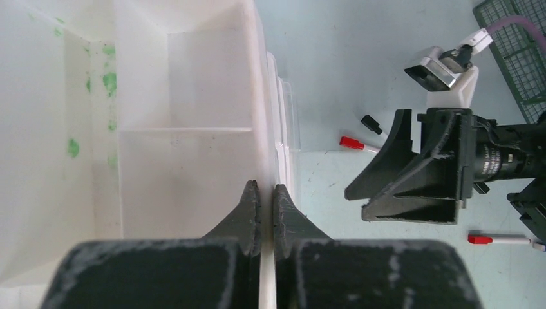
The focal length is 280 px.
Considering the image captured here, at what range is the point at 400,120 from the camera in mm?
294

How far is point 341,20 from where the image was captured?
409 mm

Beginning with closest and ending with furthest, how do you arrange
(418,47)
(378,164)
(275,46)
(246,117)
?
1. (246,117)
2. (378,164)
3. (275,46)
4. (418,47)

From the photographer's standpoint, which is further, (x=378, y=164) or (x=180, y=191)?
(x=378, y=164)

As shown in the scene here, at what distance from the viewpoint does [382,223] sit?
0.414 m

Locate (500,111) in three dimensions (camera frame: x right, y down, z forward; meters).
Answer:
(0.365, -0.071, 0.442)

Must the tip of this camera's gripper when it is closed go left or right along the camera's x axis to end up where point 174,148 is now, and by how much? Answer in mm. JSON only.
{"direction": "left", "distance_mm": 75}

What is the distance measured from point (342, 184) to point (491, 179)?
18.1 cm

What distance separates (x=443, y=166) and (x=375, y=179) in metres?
0.068

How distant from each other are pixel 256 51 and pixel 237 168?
0.093 metres

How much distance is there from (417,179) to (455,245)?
0.271 m

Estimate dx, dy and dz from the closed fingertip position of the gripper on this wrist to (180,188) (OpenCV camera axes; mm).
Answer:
(-70, 8, 61)

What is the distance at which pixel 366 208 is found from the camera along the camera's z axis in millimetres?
256

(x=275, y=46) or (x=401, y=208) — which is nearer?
(x=401, y=208)

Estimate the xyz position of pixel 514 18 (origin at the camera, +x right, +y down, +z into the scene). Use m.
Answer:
(0.381, -0.217, 0.437)

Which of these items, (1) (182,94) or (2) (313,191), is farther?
(2) (313,191)

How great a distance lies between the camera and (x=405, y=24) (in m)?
0.422

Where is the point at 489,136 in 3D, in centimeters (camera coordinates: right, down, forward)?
(19.8, -1.7, 25.2)

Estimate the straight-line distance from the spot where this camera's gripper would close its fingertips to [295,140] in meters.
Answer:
0.252

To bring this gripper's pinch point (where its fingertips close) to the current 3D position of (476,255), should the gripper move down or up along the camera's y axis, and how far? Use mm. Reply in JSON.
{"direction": "down", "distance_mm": 140}

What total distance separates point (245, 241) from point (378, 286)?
1.86 inches

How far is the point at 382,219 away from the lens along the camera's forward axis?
0.853ft

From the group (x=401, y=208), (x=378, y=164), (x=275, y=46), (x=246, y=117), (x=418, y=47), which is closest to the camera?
(x=246, y=117)

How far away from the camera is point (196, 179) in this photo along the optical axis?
0.686ft

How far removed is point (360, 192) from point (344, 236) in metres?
0.129

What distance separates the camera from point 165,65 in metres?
0.219

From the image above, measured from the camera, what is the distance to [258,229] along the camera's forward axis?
8.4 cm
